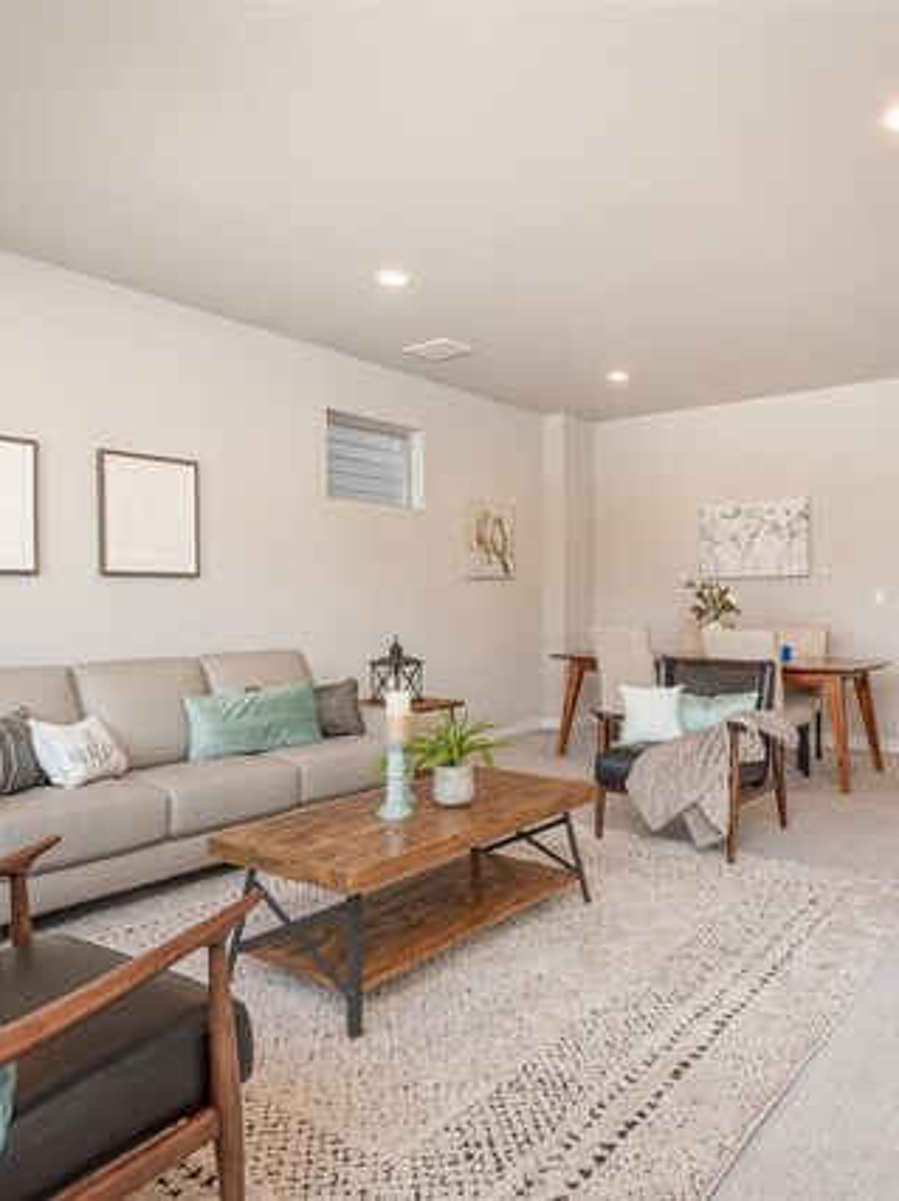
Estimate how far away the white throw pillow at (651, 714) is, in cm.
414.8
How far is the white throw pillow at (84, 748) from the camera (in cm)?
318.8
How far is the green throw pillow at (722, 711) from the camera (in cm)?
411.3
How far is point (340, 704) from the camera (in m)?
4.258
